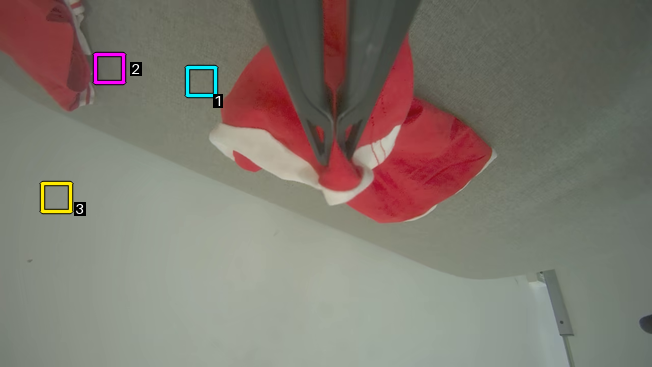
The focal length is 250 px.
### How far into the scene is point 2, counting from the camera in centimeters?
25.1 centimetres from the camera.

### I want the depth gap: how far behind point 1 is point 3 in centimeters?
16.3 centimetres behind.

